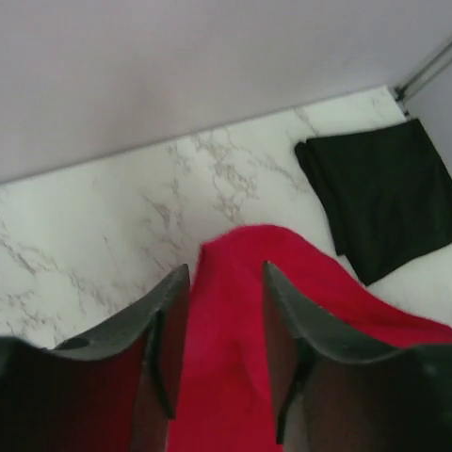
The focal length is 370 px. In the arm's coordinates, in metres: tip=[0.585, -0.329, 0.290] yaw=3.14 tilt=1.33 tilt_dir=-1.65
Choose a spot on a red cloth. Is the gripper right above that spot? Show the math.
Red cloth: pixel (225, 409)
Spot straight below the gripper: (152, 350)
Gap right in the image ≈ 0.076 m
Gap up in the image ≈ -0.055 m
Image right, in the arm's axes = (cos(yaw), sin(yaw)) = (cos(3.14), sin(3.14)) = (-1.000, 0.002)
Image up, in the arm's axes = (-sin(yaw), cos(yaw)) = (-0.002, -1.000)
Move = gap right × image right + gap up × image up = 0.076 × (-1.000, 0.002) + (-0.055) × (-0.002, -1.000) = (-0.076, 0.055) m
New position = tip + move = (0.585, -0.329) + (-0.076, 0.055) = (0.509, -0.274) m
Length of the move = √((-0.076)² + 0.055²) = 0.094 m
Lined up (within 0.02 m)? 0.094 ≥ 0.02, so no
